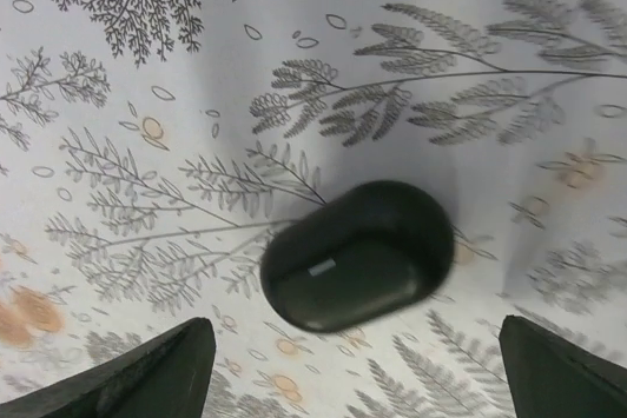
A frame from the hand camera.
At what distance from the camera does the glossy black charging case at (356, 263) appear? Use cm.
Answer: 14.1
